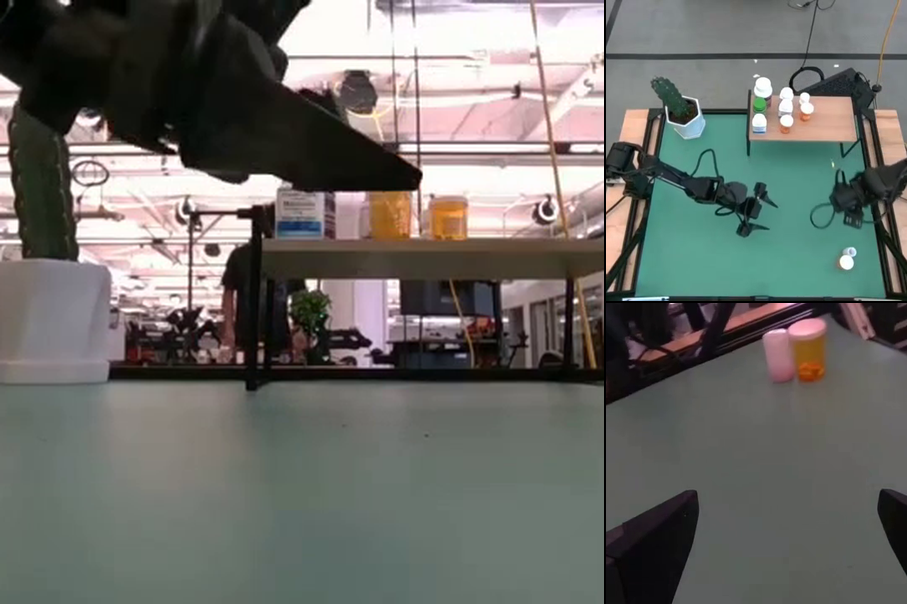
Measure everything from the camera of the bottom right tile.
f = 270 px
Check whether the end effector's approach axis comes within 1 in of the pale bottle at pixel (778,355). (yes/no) no
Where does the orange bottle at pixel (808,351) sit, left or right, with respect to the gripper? From what I can see, right.
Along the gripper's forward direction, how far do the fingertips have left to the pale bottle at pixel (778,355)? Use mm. 276 mm from the fingertips.
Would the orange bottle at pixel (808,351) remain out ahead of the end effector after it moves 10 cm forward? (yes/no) yes
